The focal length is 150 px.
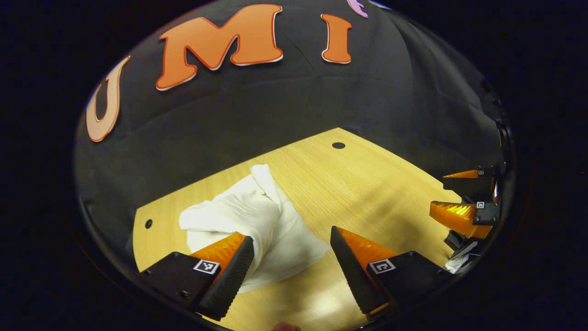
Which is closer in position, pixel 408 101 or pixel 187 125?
pixel 187 125

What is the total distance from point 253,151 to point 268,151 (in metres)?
0.060

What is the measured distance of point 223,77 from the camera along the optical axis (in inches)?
10.25

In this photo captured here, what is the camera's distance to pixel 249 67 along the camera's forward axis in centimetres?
27.4

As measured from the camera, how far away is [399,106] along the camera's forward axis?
49.9cm

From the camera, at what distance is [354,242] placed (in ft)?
0.325

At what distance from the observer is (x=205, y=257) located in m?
0.068

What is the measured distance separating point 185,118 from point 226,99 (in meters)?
0.118

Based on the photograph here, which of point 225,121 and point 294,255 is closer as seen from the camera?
point 294,255

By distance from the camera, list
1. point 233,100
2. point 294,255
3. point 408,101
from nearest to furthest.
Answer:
1. point 294,255
2. point 233,100
3. point 408,101

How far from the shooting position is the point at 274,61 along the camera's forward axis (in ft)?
0.963

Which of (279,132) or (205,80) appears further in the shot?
(279,132)

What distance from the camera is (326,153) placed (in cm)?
50.1

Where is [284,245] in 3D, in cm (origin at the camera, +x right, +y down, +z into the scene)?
(-1.6, 16.8, 24.4)

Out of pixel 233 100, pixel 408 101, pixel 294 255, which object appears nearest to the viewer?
pixel 294 255

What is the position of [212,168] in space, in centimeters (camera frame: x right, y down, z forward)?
(-26.0, 0.4, 42.7)

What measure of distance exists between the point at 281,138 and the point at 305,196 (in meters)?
0.248

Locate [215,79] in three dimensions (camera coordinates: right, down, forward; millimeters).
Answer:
(-182, -234, 252)

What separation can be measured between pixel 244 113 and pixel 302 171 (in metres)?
0.251

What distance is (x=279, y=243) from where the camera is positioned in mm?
245

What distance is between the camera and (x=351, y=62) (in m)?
0.400

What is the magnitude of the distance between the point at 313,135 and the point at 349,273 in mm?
555

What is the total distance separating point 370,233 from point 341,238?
0.685ft
